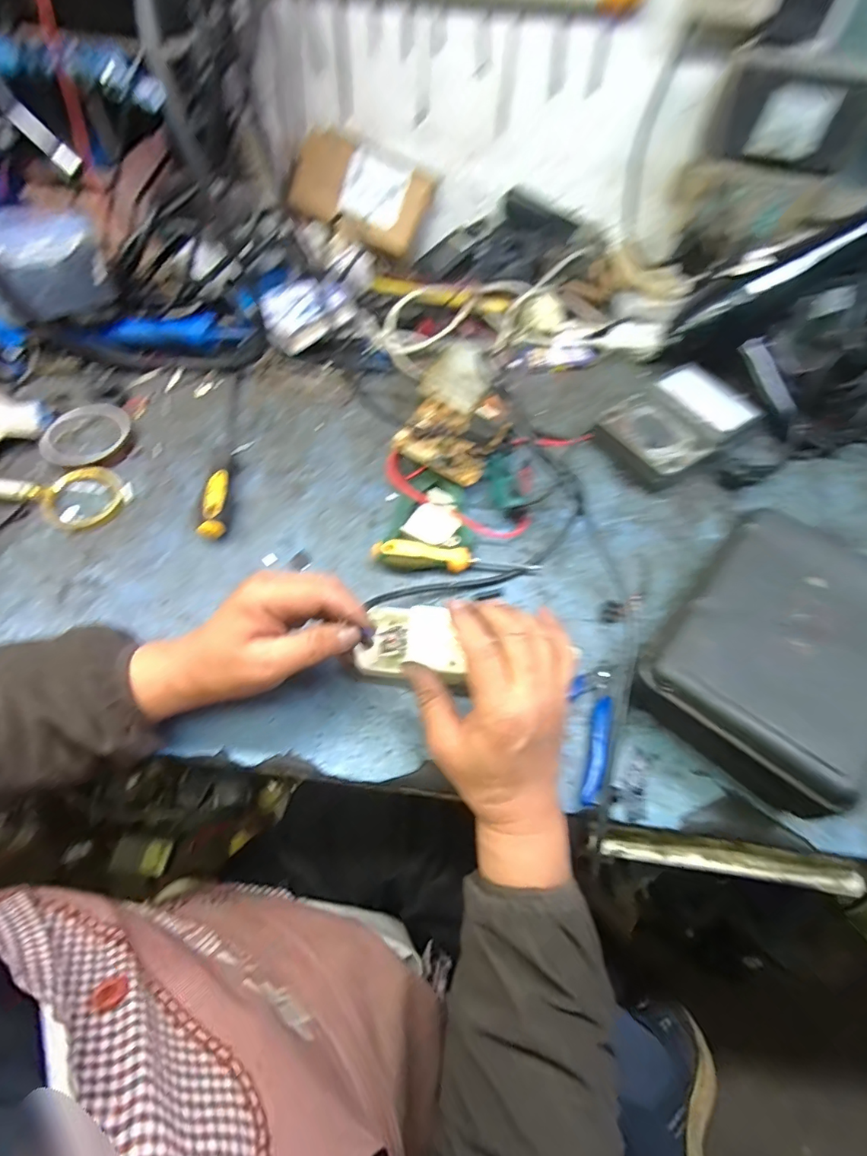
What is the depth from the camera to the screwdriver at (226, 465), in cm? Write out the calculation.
Edge pixels: (231, 375), (214, 542)
True size across the view ≈ 18.4 cm
Size in the image = √((231 - 214)² + (542 - 375)²) = 168 px
Focal length ≈ 490 px
Depth = focal length × true size / size in the image = 490 × 18.4 / 168 = 53.7 cm
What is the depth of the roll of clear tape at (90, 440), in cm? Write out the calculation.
Edge pixels: (38, 444), (132, 427)
True size across the view ≈ 10.6 cm
Size in the image = √((132 - 38)² + (444 - 427)²) = 96 px
Depth = focal length × true size / size in the image = 490 × 10.6 / 96 = 54.1 cm
